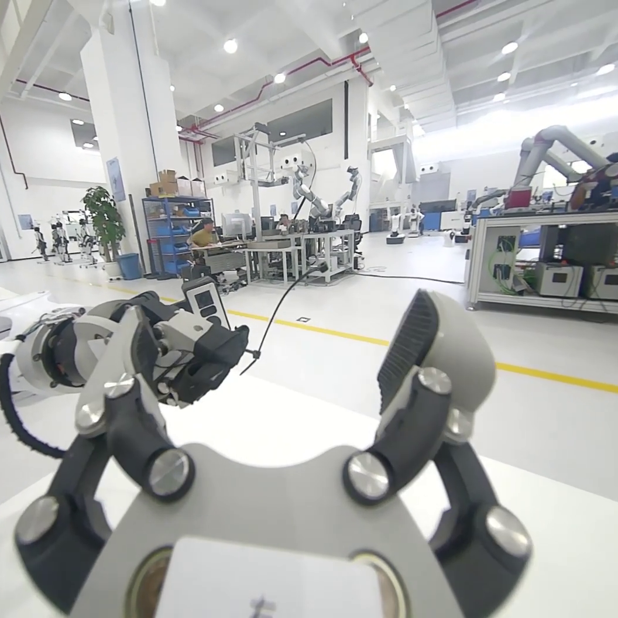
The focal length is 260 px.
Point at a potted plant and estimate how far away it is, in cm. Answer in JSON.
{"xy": [99, 202], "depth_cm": 441.5}
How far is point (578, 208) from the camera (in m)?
2.394
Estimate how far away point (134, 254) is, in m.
4.650
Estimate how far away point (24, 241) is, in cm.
637.4
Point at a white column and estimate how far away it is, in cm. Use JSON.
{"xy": [124, 74], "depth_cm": 390.7}
